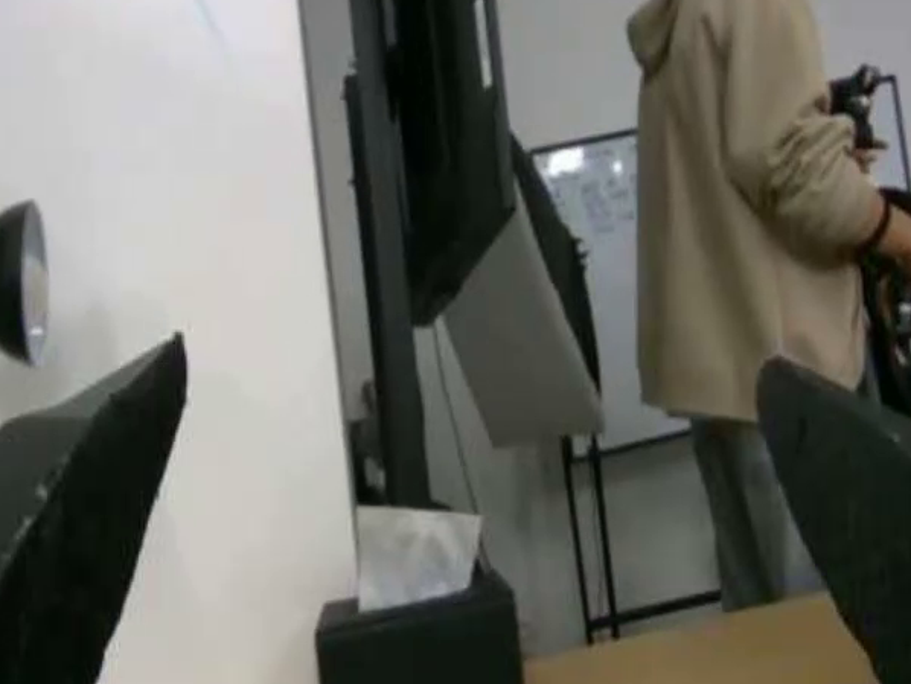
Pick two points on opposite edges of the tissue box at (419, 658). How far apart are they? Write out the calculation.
True span ≈ 19.4 cm
Edge pixels: (321, 681), (518, 637)
Apparent span = sqrt((518 - 321)^2 + (681 - 637)^2) = 202 px
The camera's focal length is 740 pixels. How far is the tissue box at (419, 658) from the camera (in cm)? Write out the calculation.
Depth = focal length * true span / apparent span = 740 * 19.4 / 202 = 71.1 cm
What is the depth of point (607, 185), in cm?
291.6
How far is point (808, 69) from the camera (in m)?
1.212
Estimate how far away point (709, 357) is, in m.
1.350
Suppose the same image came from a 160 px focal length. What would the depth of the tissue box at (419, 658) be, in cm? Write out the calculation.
Depth = focal length * true span / apparent span = 160 * 19.4 / 202 = 15.4 cm
